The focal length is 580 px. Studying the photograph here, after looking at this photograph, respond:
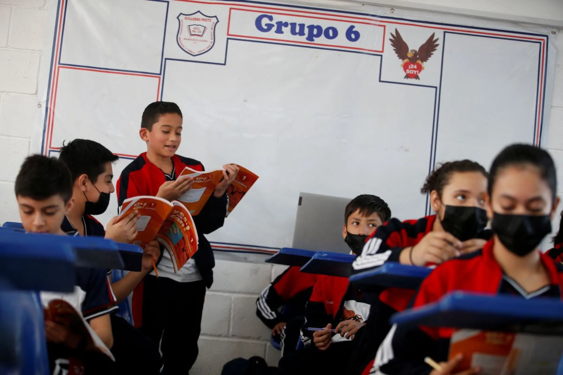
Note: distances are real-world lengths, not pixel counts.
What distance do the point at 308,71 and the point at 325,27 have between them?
27 cm

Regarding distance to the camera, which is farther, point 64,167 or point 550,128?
point 550,128

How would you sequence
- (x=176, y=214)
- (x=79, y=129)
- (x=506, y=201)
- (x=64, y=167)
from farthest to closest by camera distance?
(x=79, y=129) → (x=176, y=214) → (x=64, y=167) → (x=506, y=201)

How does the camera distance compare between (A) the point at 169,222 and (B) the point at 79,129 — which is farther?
(B) the point at 79,129

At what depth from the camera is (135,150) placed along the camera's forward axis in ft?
10.5

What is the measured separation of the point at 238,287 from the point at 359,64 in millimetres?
1439

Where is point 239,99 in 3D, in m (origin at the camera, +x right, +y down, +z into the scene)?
(-0.23, -0.49, 3.23)

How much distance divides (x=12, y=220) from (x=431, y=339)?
2.72 meters

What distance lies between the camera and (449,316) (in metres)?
0.87

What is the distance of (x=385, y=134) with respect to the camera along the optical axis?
3.25 meters

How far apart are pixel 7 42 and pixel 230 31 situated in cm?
125

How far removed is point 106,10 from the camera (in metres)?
3.21

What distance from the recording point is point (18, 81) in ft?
10.6

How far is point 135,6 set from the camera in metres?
3.22

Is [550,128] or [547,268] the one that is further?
[550,128]

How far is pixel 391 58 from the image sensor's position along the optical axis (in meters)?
3.26

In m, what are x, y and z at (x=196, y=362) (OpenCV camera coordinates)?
(-0.48, 0.99, 3.26)

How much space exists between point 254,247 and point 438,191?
5.65ft

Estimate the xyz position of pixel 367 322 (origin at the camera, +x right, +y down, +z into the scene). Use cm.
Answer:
(26, 41, 173)

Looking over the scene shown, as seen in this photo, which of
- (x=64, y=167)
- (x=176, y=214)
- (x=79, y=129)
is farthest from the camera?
(x=79, y=129)

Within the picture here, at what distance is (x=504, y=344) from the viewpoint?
1009 mm

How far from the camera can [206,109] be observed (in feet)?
10.6

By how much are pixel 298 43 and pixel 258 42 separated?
0.23 m
